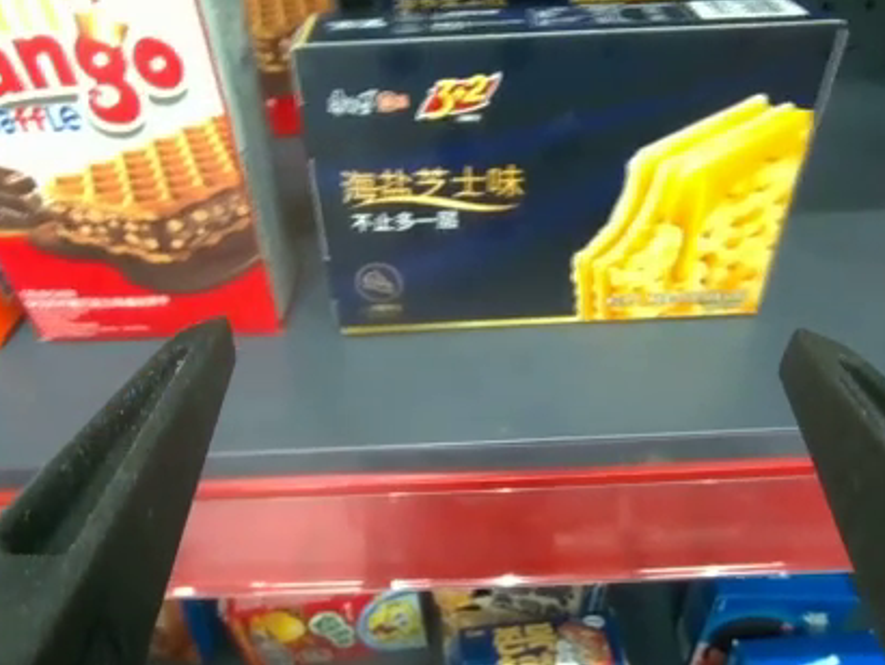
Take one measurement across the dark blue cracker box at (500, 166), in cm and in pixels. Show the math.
Real size ≈ 14.7 cm
Edges: (312, 175), (804, 154)
Apparent size = sqrt((804 - 312)^2 + (175 - 154)^2) = 492 px
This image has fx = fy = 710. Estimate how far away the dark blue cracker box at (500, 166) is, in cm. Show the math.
Distance from the camera = focal length * real size / apparent size = 710 * 14.7 / 492 = 21.2 cm
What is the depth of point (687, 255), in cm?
23.1
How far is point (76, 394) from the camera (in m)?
0.231
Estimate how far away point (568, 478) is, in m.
0.208
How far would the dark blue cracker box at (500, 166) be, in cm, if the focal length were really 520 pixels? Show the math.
Distance from the camera = focal length * real size / apparent size = 520 * 14.7 / 492 = 15.5 cm
